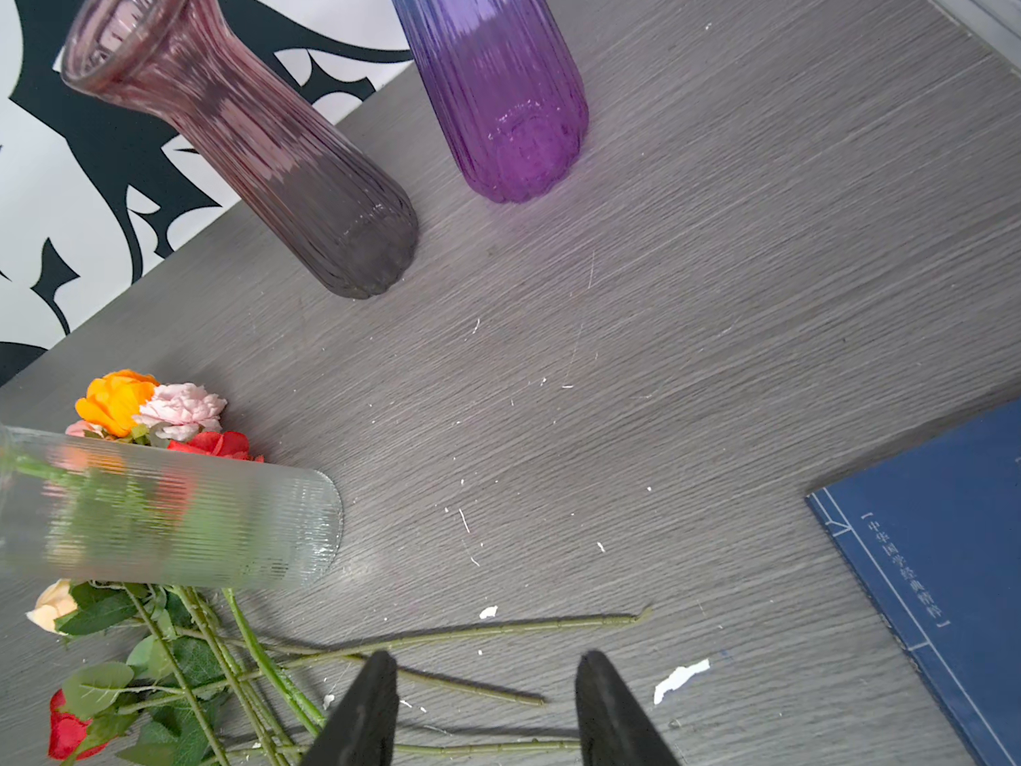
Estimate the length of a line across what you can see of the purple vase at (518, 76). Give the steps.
Real span: about 9.4 cm
Edge pixels: (434, 109), (571, 57)
Span in the image = sqrt((571 - 434)^2 + (109 - 57)^2) = 147 px
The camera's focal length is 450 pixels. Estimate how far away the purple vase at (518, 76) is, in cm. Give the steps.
Distance = focal length * real span / span in the image = 450 * 9.4 / 147 = 28.8 cm
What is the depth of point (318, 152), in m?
0.308
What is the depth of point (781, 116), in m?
0.293
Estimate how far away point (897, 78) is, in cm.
26.9
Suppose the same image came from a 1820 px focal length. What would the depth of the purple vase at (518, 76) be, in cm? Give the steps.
Distance = focal length * real span / span in the image = 1820 * 9.4 / 147 = 116.4 cm
